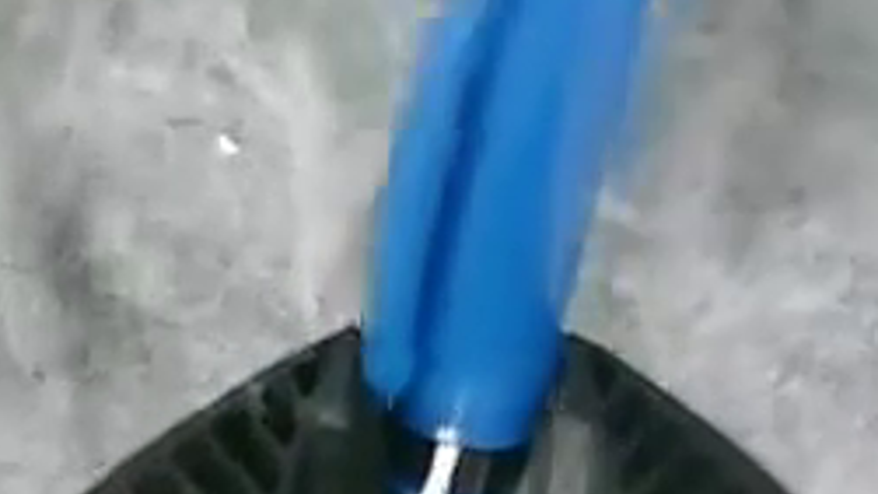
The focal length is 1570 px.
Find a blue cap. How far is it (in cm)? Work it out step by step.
Location: (519, 96)
Edges: (401, 121), (603, 177)
Apparent span = √((603 - 401)² + (177 - 121)²) = 210 px
Real span ≈ 1.6 cm
Depth = focal length × real span / apparent span = 1570 × 1.6 / 210 = 12.0 cm
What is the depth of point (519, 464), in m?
0.125
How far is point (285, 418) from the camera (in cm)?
11.9
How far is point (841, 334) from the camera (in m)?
0.147
